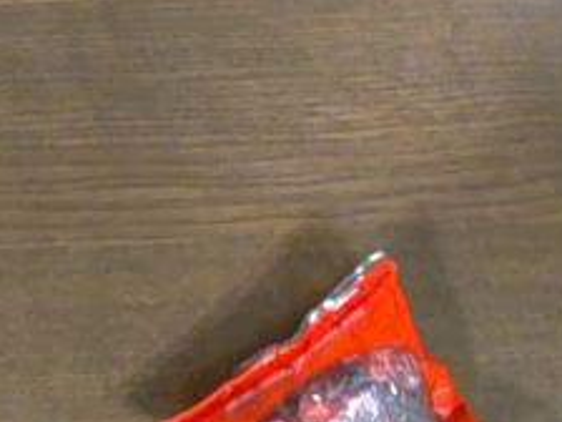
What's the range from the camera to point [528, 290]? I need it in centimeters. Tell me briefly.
Maybe 35.3 centimetres.
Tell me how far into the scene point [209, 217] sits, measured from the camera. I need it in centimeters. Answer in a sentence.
Point [209, 217] sits about 34.5 centimetres away.
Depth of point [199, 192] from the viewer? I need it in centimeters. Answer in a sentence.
I'd say 34.7 centimetres.
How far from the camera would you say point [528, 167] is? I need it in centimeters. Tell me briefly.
About 36.3 centimetres.
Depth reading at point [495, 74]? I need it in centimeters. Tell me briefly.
Depth: 36.9 centimetres.
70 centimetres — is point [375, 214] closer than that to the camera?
yep
